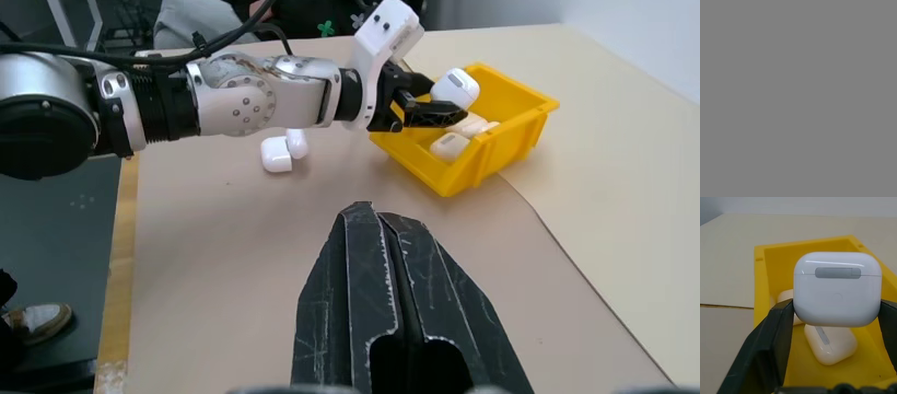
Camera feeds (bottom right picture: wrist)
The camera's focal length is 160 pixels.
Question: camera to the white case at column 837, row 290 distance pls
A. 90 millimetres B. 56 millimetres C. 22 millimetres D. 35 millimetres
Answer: A

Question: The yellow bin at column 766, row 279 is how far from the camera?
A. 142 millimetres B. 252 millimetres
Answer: A

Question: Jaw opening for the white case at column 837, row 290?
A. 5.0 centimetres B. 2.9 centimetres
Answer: A

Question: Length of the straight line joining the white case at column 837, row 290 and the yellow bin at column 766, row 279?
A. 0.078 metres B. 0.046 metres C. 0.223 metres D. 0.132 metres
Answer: A

